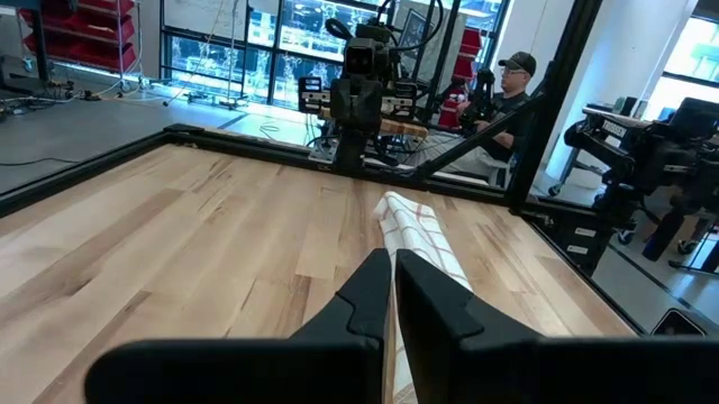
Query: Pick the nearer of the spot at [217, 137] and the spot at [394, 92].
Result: spot at [394, 92]
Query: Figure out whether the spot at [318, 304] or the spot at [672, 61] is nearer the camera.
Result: spot at [318, 304]
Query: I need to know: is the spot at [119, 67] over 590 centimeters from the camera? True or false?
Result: false
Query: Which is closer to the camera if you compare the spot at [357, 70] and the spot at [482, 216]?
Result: spot at [357, 70]
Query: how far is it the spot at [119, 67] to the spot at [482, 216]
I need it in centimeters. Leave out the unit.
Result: 438.0
